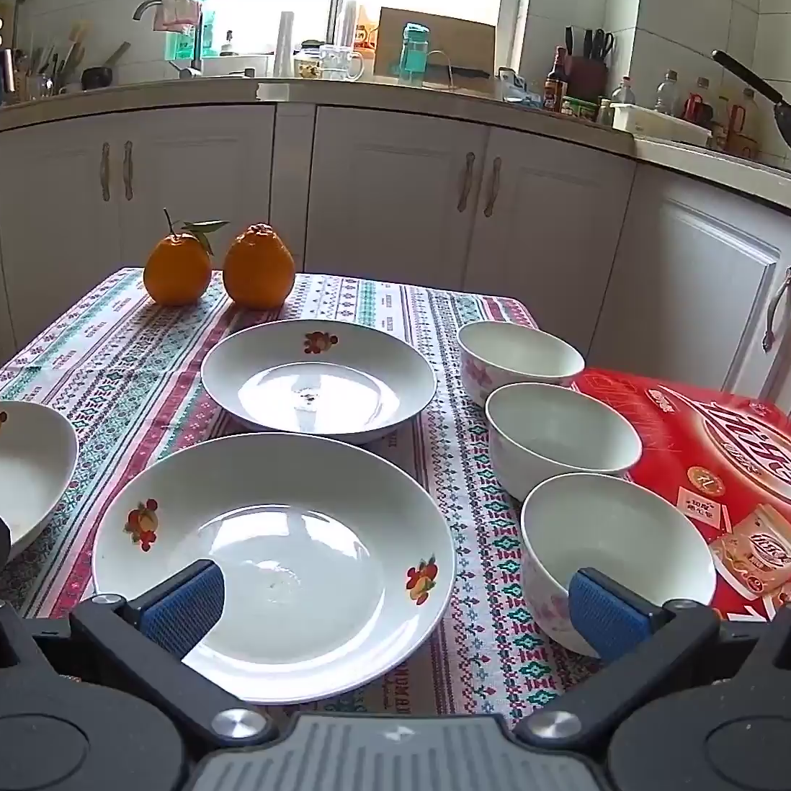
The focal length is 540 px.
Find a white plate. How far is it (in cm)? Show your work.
Pixel: (342, 381)
Opposite edges: (203, 363), (434, 393)
Span in the image = √((434 − 203)² + (393 − 363)²) = 233 px
Real span ≈ 17.9 cm
Depth = focal length × real span ÷ span in the image = 540 × 17.9 ÷ 233 = 41.5 cm
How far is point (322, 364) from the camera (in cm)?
46.6
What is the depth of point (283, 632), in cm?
23.9
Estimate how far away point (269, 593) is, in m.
0.257
